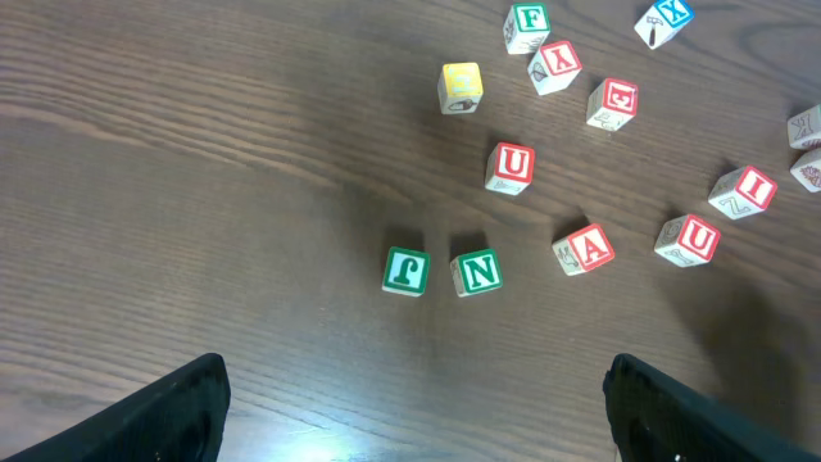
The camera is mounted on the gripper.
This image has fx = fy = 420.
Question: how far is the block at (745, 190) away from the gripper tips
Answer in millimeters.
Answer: Roughly 379 millimeters

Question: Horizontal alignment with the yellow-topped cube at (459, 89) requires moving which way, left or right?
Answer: Right

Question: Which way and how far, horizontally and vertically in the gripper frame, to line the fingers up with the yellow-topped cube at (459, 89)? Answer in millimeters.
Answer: Right by 38 millimeters; up by 27 millimeters

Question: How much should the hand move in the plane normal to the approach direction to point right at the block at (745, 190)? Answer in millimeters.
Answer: Right by 277 millimeters; down by 48 millimeters

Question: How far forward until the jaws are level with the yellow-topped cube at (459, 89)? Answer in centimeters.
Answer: Roughly 28.8 centimeters

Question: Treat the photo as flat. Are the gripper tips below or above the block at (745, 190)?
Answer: Below

